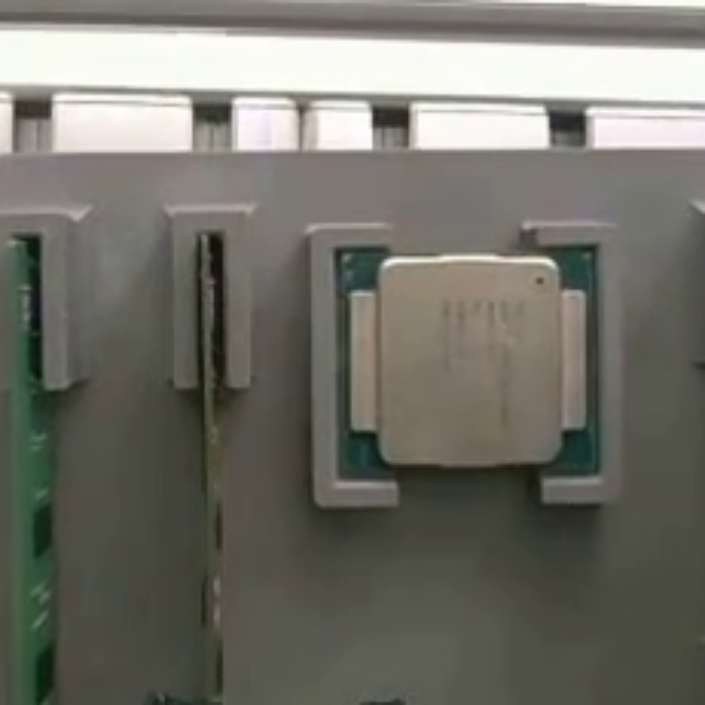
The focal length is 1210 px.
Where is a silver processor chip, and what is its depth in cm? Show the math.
Location: (465, 321)
Endpoints: (469, 257), (469, 465)
Apparent span = 465 - 257 = 208 px
Physical span ≈ 4.3 cm
Distance = focal length * physical span / apparent span = 1210 * 4.3 / 208 = 25.0 cm
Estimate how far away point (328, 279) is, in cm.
25.0
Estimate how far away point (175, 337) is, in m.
0.238
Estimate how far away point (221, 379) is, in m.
0.240
